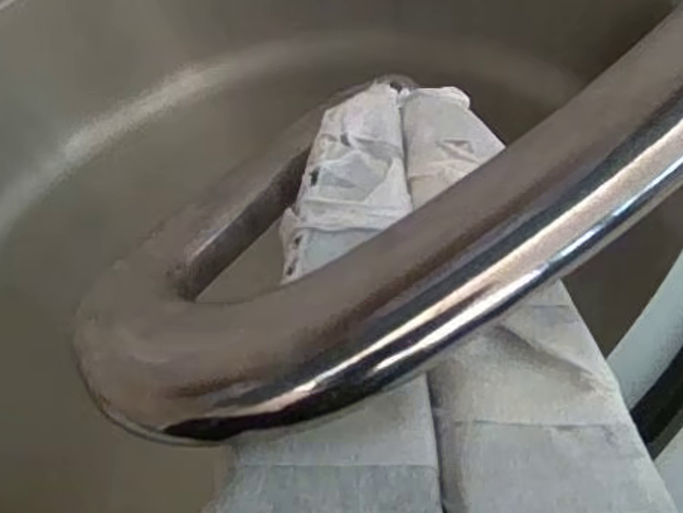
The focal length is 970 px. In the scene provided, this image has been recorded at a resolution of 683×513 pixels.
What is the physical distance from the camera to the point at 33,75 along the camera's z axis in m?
0.349

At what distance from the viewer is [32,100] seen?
0.351m

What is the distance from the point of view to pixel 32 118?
35.3 centimetres

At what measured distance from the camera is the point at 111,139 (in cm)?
36.2

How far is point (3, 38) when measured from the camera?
34.1cm

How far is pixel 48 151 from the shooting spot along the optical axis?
14.09 inches
